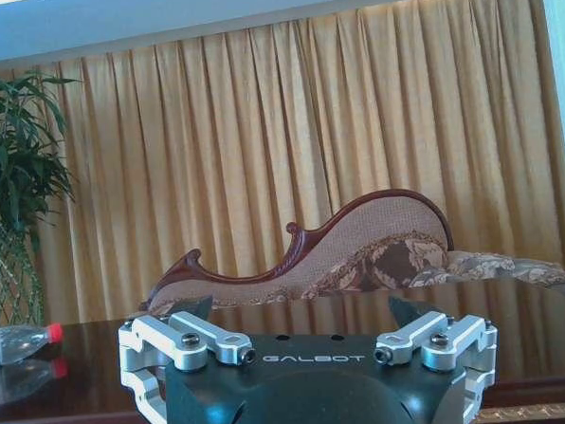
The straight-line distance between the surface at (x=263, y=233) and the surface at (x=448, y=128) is 4.6 feet.
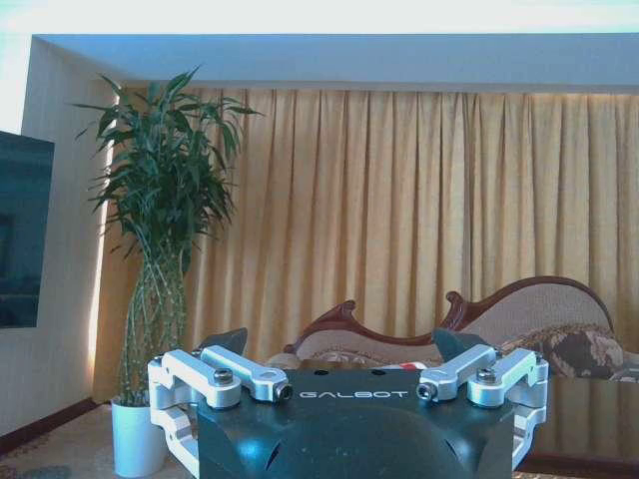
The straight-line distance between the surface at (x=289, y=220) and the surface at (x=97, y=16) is 5.2 feet.
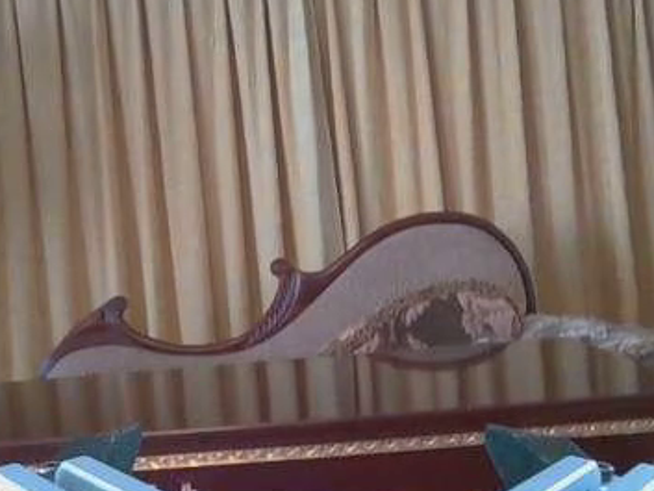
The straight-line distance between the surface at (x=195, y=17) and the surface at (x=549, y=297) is 5.9 feet.
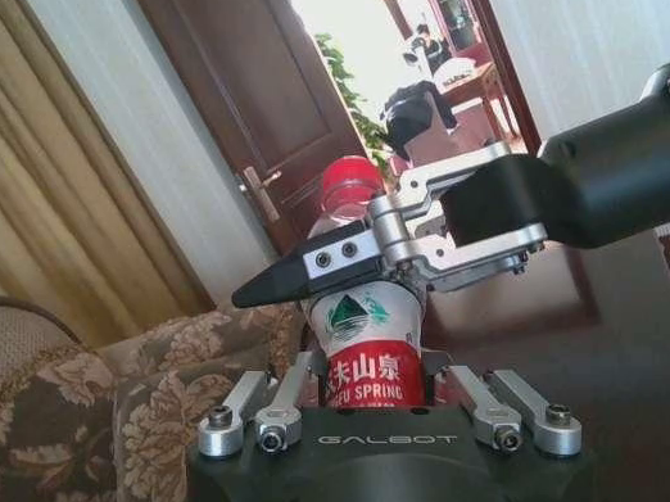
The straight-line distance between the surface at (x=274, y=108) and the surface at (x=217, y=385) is 4.5 feet.
